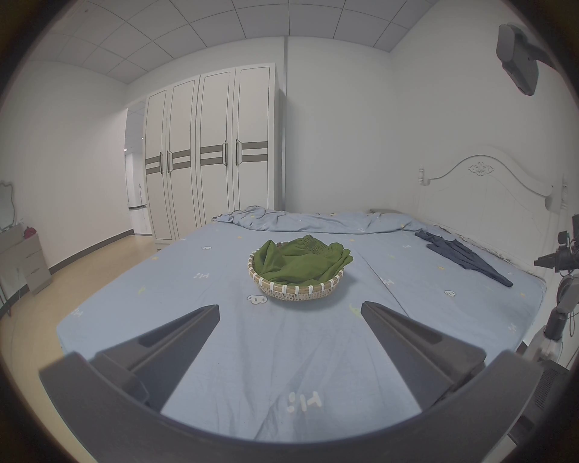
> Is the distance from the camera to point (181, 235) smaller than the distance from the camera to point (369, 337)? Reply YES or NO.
NO.
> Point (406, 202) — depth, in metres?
About 1.60 m.
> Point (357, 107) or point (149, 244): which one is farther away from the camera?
Point (149, 244).
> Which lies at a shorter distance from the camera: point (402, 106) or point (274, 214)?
Point (274, 214).
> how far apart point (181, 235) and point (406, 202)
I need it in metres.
About 2.69 m.
